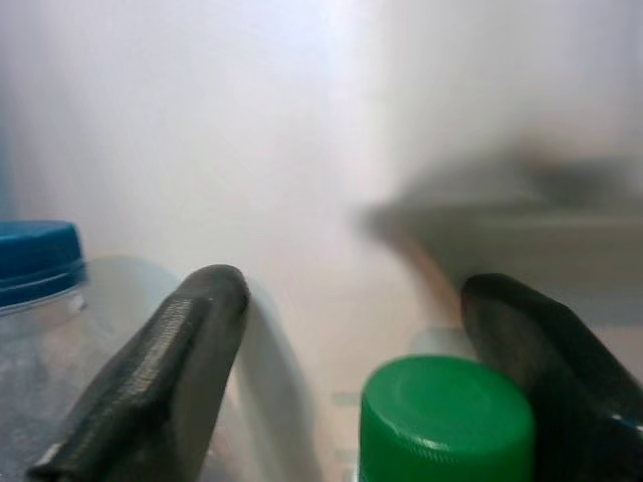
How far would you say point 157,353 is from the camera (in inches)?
2.43

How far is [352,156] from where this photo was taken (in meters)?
0.10

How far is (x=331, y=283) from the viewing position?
0.11 m

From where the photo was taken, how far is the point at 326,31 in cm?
8.7

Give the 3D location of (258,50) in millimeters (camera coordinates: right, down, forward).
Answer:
(-15, -43, 92)

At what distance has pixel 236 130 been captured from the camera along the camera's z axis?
0.10 m

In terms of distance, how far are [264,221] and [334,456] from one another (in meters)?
0.06

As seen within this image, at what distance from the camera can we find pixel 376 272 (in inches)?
3.98

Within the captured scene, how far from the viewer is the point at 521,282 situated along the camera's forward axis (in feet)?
0.33

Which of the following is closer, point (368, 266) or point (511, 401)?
point (511, 401)

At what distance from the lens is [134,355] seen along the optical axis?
0.201 feet

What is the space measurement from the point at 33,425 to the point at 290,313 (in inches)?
2.36

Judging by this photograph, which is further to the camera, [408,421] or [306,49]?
[306,49]

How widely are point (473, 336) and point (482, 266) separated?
0.058ft

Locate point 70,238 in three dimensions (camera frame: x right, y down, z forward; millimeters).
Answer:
(-47, 0, 75)

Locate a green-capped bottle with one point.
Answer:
[447, 422]

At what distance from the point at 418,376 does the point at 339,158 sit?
54mm
